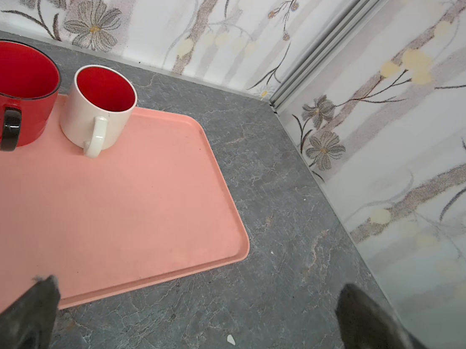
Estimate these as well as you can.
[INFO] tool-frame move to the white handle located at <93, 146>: 122 millimetres left; 78 millimetres down; 240 millimetres forward
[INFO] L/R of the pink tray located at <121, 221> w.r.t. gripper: Left
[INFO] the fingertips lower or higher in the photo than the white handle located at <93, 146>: Lower
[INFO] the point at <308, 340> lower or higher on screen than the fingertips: Lower
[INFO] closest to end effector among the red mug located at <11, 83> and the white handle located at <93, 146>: The white handle
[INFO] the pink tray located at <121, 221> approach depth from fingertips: 213 millimetres
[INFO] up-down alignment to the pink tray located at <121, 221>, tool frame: 167 millimetres down
